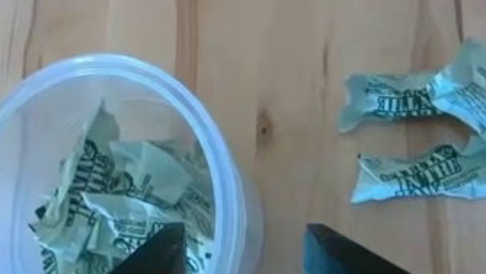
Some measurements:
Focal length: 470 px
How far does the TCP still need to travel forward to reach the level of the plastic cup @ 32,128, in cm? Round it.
7 cm

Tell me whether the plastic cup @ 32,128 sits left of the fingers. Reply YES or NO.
YES

